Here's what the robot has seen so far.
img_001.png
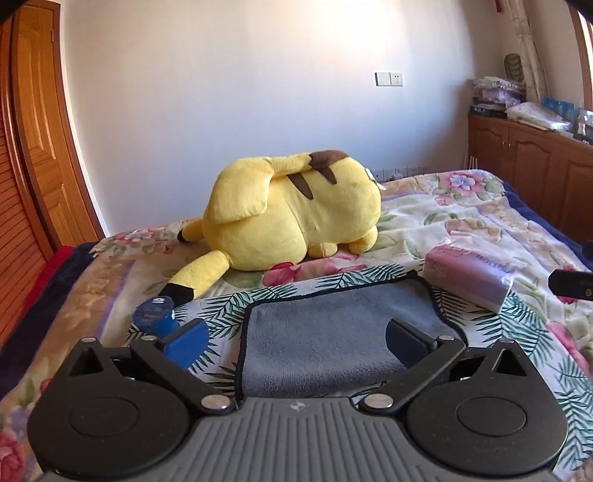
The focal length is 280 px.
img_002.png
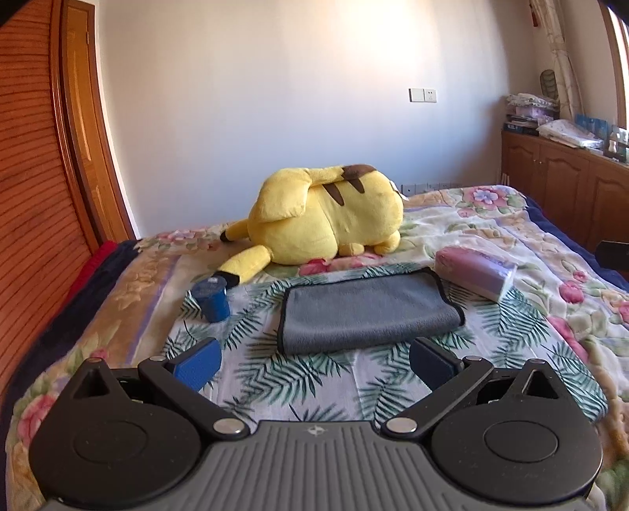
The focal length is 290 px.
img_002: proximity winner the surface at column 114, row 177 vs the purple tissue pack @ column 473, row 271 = The purple tissue pack @ column 473, row 271
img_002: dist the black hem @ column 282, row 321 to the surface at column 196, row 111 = 1503 mm
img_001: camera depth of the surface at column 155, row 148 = 1356 mm
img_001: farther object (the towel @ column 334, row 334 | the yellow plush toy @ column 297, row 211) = The yellow plush toy
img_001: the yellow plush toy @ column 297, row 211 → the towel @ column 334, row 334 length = 274 mm
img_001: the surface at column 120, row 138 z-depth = 1277 mm
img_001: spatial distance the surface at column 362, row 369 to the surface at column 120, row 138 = 1718 mm
